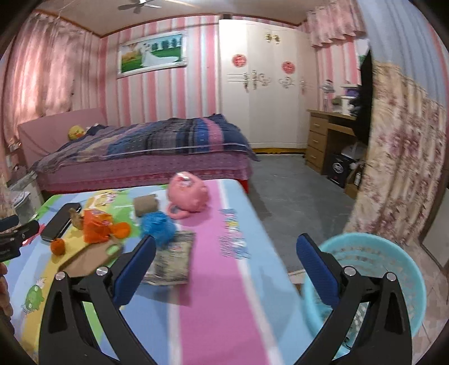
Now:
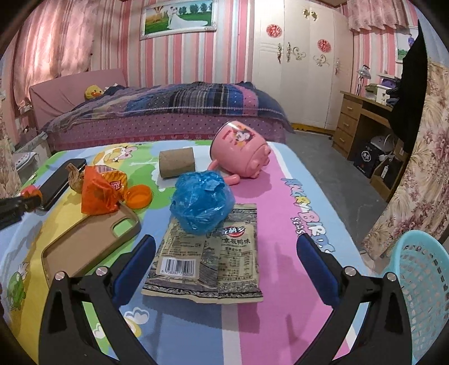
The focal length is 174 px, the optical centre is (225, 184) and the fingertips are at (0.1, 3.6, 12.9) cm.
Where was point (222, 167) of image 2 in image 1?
[176, 206]
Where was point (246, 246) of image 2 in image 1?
[182, 255]
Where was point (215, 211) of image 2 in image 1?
[159, 234]
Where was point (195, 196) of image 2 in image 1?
[149, 227]
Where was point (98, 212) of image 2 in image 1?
[96, 241]
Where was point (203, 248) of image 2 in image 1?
[158, 256]
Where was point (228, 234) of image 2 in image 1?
[172, 248]
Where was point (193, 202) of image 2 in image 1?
[147, 230]
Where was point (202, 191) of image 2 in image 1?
[153, 224]
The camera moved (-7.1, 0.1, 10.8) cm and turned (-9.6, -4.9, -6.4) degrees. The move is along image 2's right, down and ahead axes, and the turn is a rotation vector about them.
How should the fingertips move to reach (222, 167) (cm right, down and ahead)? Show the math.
In image 1: (176, 206)
Lens distortion: small
With the camera's turn undone = (176, 206) rotated by (9.6, 4.9, 6.4) degrees = (191, 172)
Parallax in x = 191 - 222 = -31 px
Pixels from centre = 191 - 225 = -34 px
Depth = (focal length * move right - pixels from centre * move ahead) / parallax = (174 * (-7.1) - (-34) * 10.8) / (-31) = (-1235.4 - (-367.2)) / (-31) = -868.2 / (-31) = 28.0 cm
Right of the camera = (x - centre x) * depth / focal length = (222 - 225) * 28.0 / 174 = -0.5 cm
Down from the camera = (y - centre y) * depth / focal length = (167 - 184) * 28.0 / 174 = -2.7 cm
From the fingertips = (right, down, depth) - fingertips = (-0.5, -2.7, 28.0) - (0.1, 3.6, 12.9) = (-0.6, -6.3, 15.1) cm
Between the fingers? no
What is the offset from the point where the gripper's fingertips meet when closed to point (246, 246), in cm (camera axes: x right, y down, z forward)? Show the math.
In image 1: (182, 255)
Lens distortion: too large to triangulate
Estimated depth ≈ 14.8 cm
Right of the camera ≈ 1.9 cm
Down from the camera ≈ 5.6 cm
From the fingertips = (right, down, depth) - fingertips = (1.9, 5.6, 14.8) - (0.1, 3.6, 12.9) = (1.8, 2.0, 1.9) cm
Between the fingers? no
